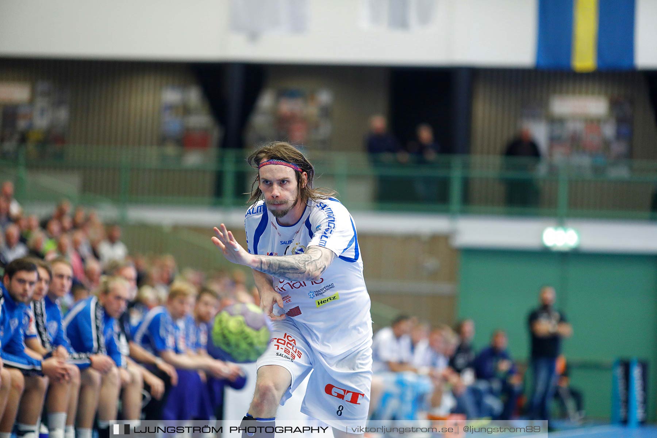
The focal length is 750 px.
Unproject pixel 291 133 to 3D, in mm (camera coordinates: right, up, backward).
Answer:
(-1042, 2420, -21297)

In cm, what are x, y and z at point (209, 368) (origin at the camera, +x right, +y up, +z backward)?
(-121, -151, -759)

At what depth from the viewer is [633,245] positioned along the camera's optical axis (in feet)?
56.9

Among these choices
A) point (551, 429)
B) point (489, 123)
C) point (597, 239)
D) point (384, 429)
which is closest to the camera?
point (384, 429)

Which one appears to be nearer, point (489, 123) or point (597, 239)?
point (597, 239)

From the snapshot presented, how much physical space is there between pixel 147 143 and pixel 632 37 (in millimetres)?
13011

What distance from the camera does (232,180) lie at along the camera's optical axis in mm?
17625

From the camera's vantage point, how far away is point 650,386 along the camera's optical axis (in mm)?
17641

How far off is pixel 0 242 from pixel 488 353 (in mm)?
8940

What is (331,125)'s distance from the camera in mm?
21672

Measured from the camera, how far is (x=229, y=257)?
4398mm

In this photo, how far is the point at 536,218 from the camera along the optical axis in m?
17.5

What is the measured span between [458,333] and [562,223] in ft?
15.3

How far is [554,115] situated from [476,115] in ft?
6.94

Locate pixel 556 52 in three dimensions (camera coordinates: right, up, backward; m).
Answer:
(5.05, 3.69, -16.62)

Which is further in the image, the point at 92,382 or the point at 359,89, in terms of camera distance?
the point at 359,89

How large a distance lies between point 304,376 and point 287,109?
55.8ft

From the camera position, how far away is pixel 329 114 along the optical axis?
853 inches

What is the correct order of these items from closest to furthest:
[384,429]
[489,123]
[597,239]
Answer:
[384,429]
[597,239]
[489,123]

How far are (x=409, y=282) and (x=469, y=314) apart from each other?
161 cm

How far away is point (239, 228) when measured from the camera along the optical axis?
17.5 m

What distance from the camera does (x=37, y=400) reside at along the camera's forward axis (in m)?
5.89

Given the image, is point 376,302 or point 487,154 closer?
point 376,302
